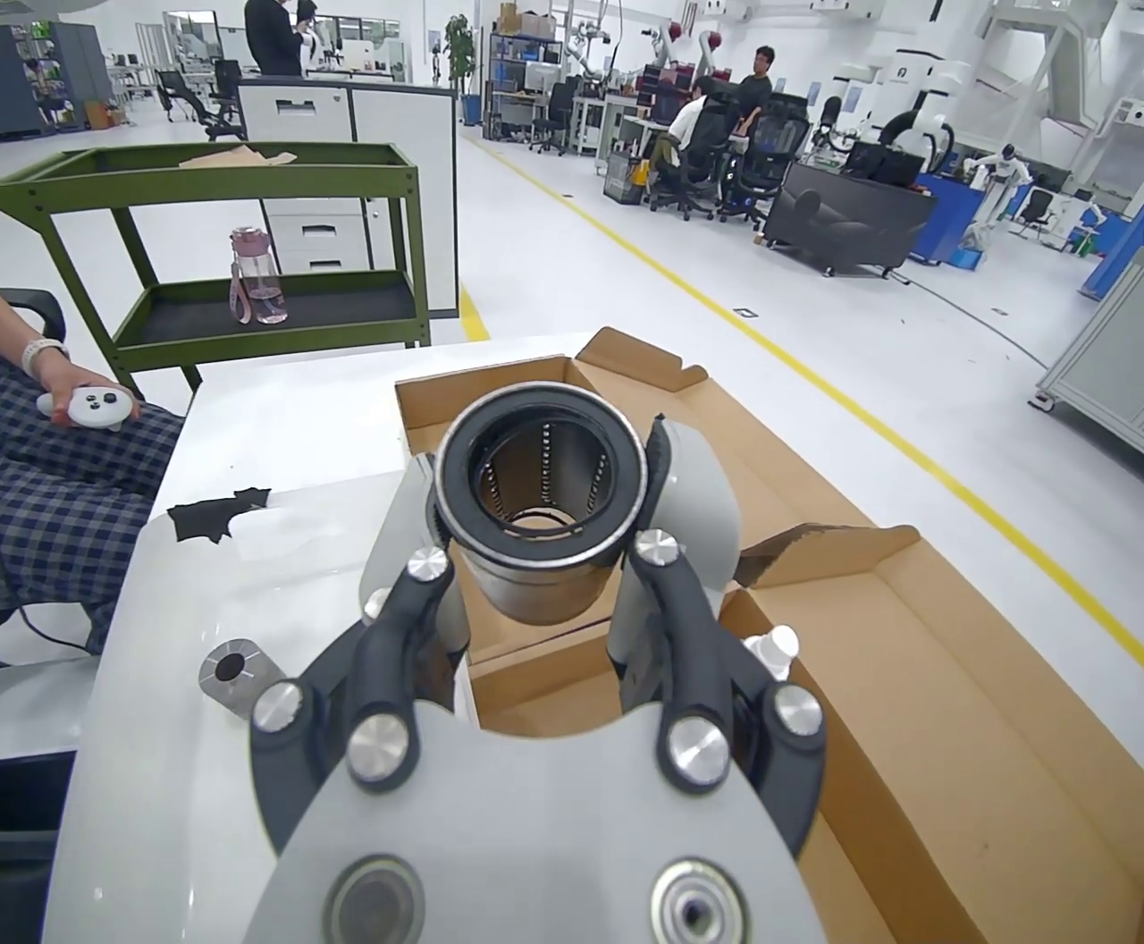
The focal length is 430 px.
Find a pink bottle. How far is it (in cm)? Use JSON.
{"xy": [256, 288], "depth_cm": 100.2}
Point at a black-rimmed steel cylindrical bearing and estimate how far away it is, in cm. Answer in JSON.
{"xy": [538, 581], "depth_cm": 9.9}
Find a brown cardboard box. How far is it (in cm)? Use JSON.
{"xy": [895, 681], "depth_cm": 29.6}
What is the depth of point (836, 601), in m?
0.345
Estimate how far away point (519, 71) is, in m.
5.101
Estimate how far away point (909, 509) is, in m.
1.364
